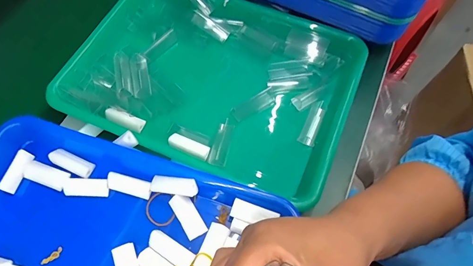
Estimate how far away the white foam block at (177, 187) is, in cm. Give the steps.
Opposite edges: (150, 183), (198, 189)
Actual span ≈ 4.8 cm
Span in the image = √((198 − 150)² + (189 − 183)²) = 48 px
Focal length ≈ 320 px
Distance = focal length × actual span / span in the image = 320 × 4.8 / 48 = 32.0 cm
